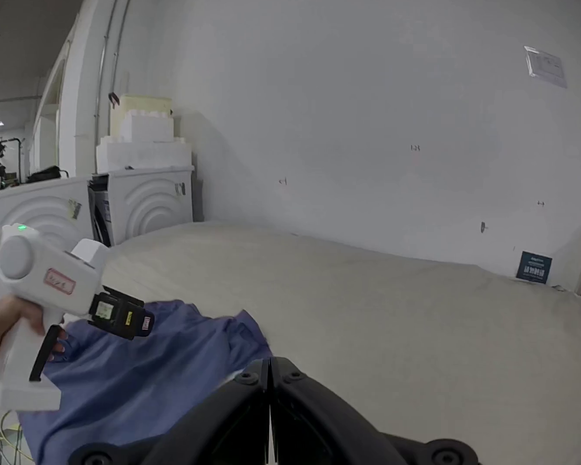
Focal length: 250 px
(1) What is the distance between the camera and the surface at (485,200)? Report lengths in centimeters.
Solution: 82.5 cm
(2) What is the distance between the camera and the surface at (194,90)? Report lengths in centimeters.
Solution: 148.2 cm
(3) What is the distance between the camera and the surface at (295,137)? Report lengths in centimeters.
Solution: 120.5 cm
